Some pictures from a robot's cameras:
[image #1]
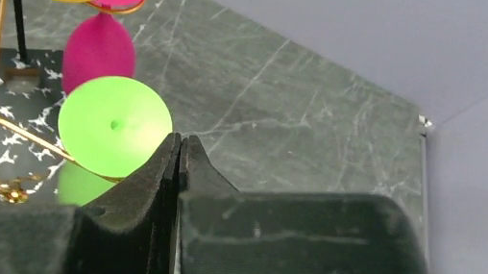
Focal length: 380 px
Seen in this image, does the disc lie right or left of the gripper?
Left.
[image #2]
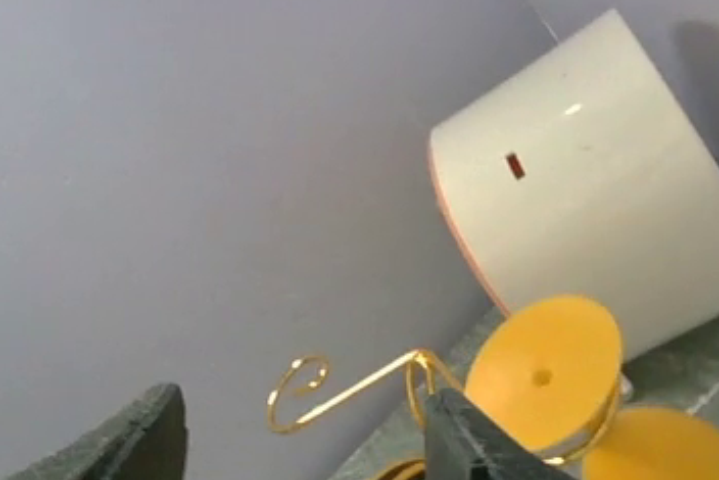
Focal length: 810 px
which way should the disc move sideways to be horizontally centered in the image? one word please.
Left.
